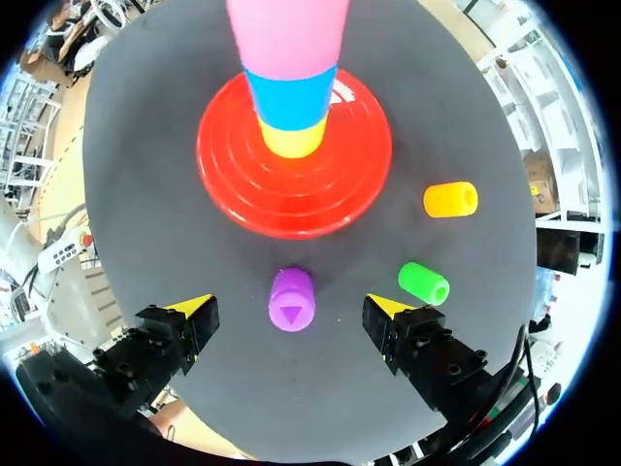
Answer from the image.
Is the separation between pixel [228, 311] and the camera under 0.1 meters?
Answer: no
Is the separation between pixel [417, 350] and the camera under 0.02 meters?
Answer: no
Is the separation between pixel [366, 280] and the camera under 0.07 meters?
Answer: no
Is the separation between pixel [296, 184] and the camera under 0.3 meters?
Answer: yes
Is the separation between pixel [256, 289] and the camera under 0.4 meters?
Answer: yes
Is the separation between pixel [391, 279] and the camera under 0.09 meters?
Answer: no
